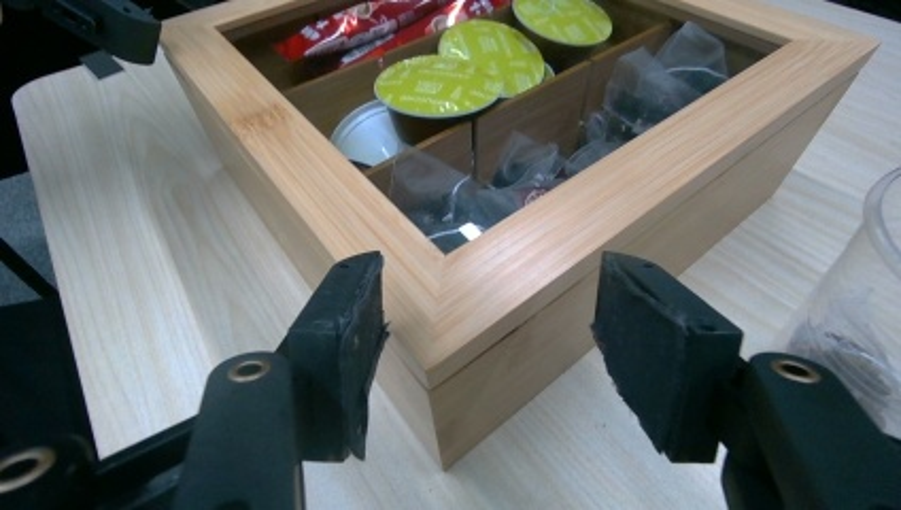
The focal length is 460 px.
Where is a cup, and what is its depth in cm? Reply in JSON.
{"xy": [846, 324], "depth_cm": 12.8}
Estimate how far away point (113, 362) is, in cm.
20.4
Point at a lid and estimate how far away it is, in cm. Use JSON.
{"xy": [432, 86], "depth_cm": 18.7}
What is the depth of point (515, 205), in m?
0.166
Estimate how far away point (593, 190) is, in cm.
13.8
